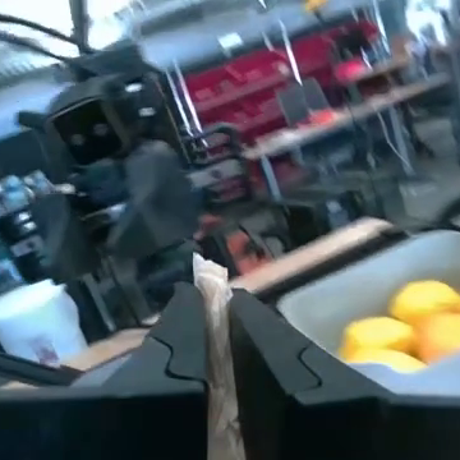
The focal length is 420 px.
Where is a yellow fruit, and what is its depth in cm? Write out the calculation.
Pixel: (428, 298)
Endpoints: (393, 315), (449, 287)
Span in pixels = √((449 − 393)² + (315 − 287)²) = 63 px
Real span ≈ 5.7 cm
Distance = focal length × real span ÷ span in pixels = 420 × 5.7 ÷ 63 = 38.0 cm
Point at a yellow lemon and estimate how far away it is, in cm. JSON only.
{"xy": [380, 331], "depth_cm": 36.5}
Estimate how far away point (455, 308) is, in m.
0.358
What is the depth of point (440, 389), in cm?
30.3
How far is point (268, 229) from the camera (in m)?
2.515
